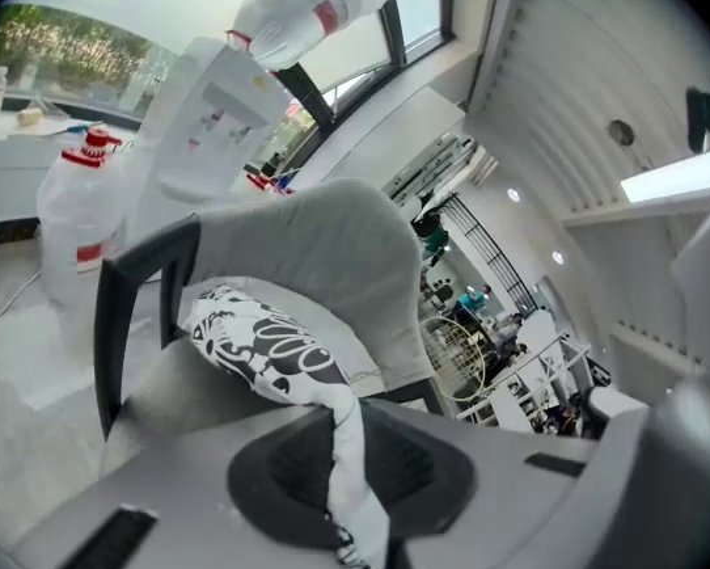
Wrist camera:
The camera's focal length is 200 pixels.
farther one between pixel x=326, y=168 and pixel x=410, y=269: pixel x=326, y=168
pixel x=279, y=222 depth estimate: 0.3 m
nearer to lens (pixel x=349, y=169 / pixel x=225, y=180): pixel x=225, y=180
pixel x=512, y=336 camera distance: 3.1 m
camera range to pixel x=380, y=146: 1.3 m
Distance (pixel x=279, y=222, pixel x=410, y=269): 0.3 m
